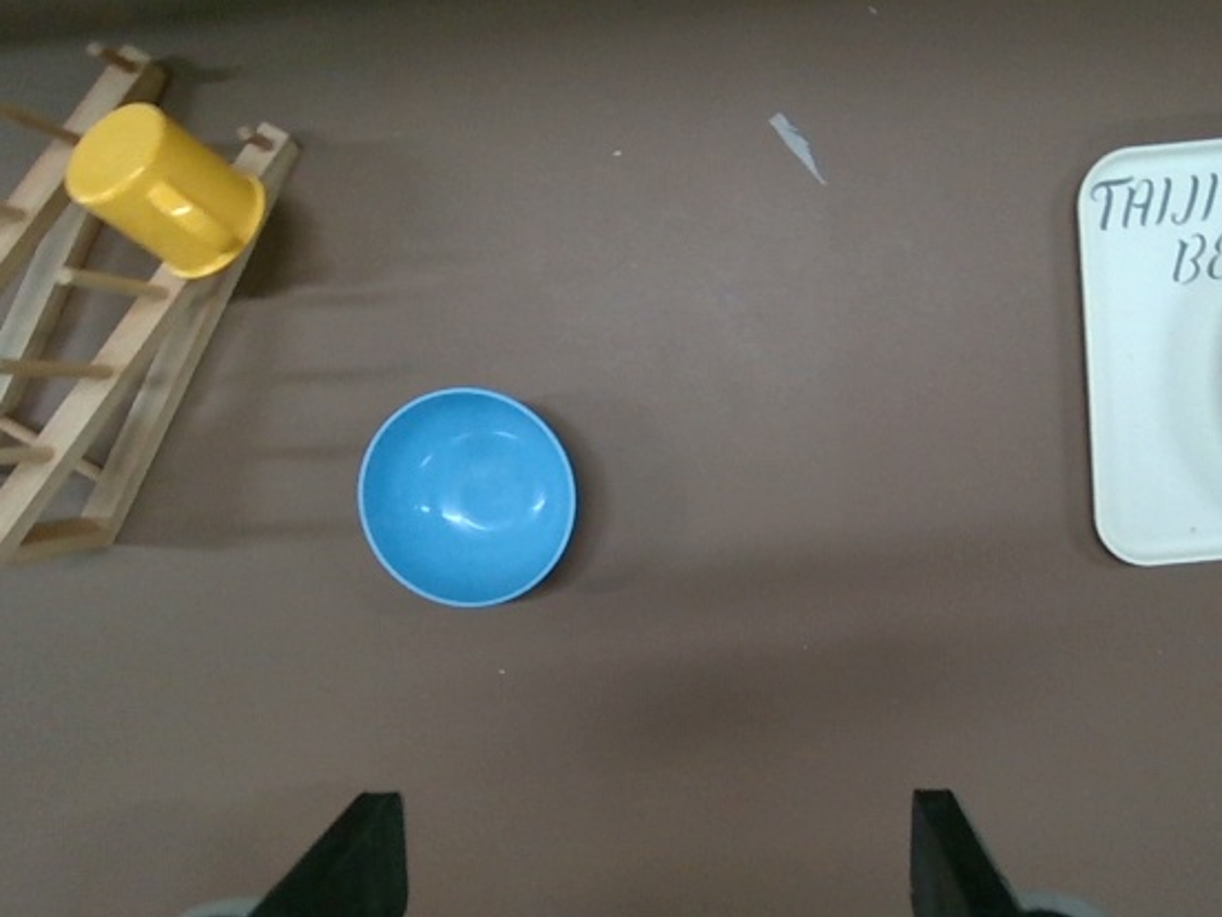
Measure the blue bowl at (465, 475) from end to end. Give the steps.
Actual size ≈ 13.7 cm
Edges: (467, 388), (467, 605)
Size in pixels = 605 − 388 = 217 px
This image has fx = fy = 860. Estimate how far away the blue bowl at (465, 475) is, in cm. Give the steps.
Distance = focal length × actual size ÷ size in pixels = 860 × 13.7 ÷ 217 = 54.3 cm
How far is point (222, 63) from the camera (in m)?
0.56
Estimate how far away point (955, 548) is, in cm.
56.5
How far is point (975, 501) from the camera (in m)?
0.56
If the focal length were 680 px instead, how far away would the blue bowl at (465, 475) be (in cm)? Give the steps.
Distance = focal length × actual size ÷ size in pixels = 680 × 13.7 ÷ 217 = 42.9 cm
